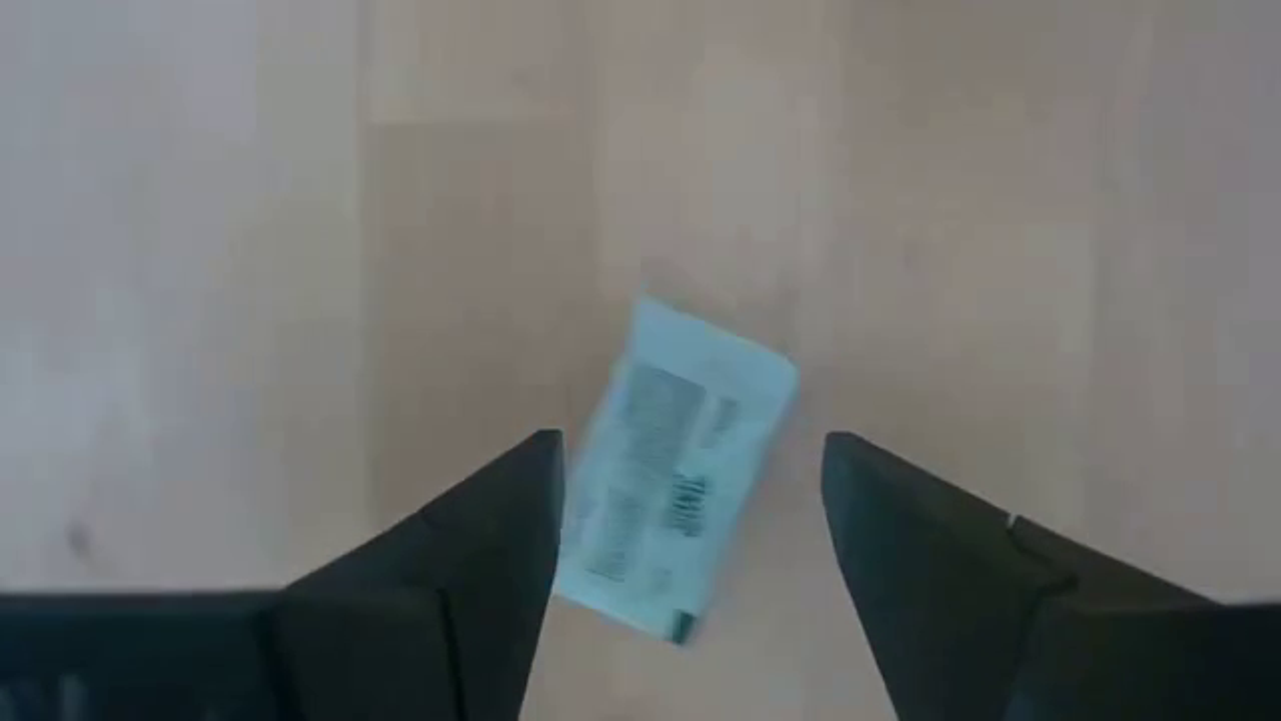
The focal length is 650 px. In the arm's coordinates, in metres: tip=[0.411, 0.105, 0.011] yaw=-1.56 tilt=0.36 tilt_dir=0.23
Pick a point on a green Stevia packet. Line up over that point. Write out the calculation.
Green Stevia packet: at (671, 487)
Where the gripper would land: (699, 457)
Gap right in the image ~ -0.005 m
Gap up in the image ~ -0.006 m
Image right, in the arm's axes = (cos(yaw), sin(yaw)) = (cos(-1.56), sin(-1.56)) = (0.011, -1.000)
Image up, in the arm's axes = (-sin(yaw), cos(yaw)) = (1.000, 0.011)
Move = gap right * image right + gap up * image up = -0.005 * (0.011, -1.000) + (-0.006) * (1.000, 0.011) = (-0.006, 0.005) m
New position = tip + move = (0.411, 0.105) + (-0.006, 0.005) = (0.405, 0.110) m
Distance to move = sqrt((-0.006)**2 + 0.005**2) = 0.008 m
Already lined up (within 0.02 m)? 0.008 < 0.02, so yes
